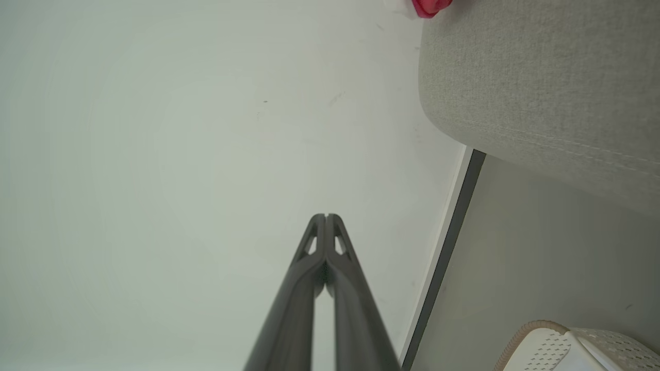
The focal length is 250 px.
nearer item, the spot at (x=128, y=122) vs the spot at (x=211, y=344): spot at (x=128, y=122)
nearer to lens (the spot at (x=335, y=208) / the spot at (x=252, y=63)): spot at (x=252, y=63)
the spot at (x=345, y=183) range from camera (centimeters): 68.7
